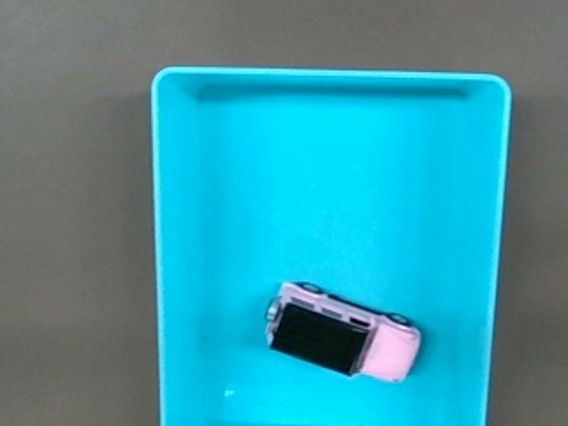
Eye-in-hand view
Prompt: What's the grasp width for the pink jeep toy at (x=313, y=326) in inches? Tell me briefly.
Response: Just about 2.1 in.

